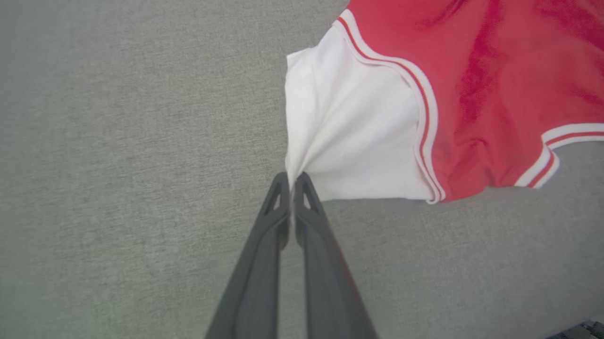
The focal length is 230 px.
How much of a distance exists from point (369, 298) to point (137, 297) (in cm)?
15.1

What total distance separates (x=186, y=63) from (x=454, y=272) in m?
0.256

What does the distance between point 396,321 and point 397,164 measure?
0.344ft

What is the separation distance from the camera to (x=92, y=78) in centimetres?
18.2

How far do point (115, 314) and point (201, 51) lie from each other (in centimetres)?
20.0

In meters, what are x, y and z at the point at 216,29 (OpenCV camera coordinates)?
(-0.072, -0.116, 0.196)

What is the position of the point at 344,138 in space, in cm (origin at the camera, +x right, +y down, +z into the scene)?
(2.7, -1.5, 14.1)

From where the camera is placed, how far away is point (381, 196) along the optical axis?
0.517 feet

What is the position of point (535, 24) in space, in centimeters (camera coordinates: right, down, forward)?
(21.0, -12.3, 18.9)

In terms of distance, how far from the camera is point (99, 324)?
140 millimetres

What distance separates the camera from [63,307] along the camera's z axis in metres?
0.141

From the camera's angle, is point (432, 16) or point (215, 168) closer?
point (215, 168)

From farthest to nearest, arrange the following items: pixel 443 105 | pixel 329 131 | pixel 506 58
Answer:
pixel 506 58 → pixel 443 105 → pixel 329 131

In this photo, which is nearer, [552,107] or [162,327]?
[162,327]

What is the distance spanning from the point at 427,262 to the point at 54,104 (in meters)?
0.310

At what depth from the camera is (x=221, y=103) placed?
17.5 centimetres

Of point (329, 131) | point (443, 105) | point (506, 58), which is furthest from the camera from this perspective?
point (506, 58)

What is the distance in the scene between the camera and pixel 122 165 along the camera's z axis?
161 millimetres

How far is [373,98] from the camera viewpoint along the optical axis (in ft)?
0.484

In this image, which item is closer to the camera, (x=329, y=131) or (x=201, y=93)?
(x=329, y=131)

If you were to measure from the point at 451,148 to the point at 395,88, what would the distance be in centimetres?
6.0

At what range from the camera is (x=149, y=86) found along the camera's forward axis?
179 mm

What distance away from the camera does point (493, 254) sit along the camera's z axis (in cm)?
15.9
